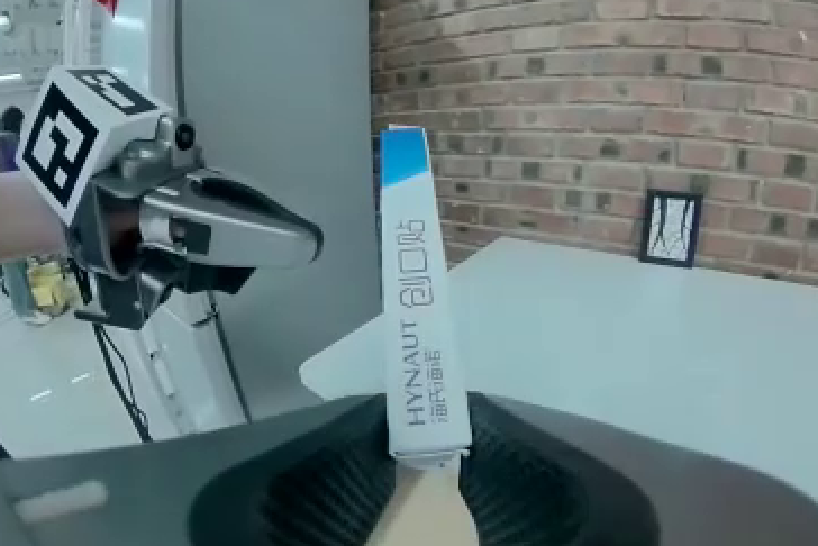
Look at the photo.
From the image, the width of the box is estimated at 20mm.
